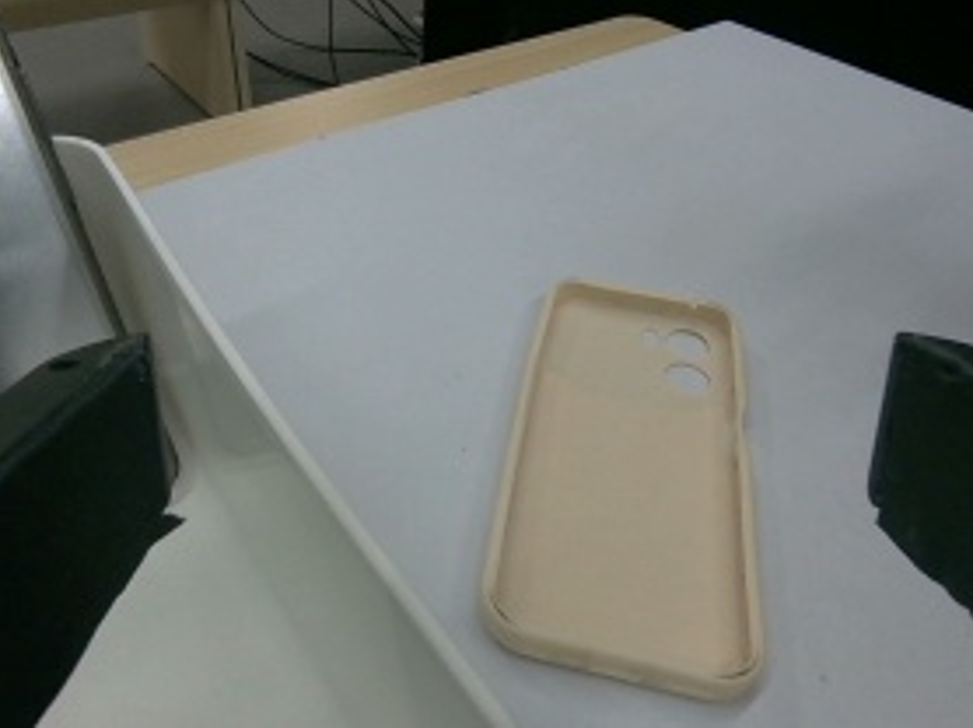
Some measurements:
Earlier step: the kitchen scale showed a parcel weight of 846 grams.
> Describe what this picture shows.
A beige phone case lies on a pale grey surface between two dark gripper fingers, with a white container on the left and some cables in the background.
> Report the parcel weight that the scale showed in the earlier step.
The scale showed 846 grams.
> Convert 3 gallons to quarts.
3 gallons is 12 quarts.
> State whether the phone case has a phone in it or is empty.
The phone case is empty.
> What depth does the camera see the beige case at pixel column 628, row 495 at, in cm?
26.0
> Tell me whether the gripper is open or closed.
The gripper is open.
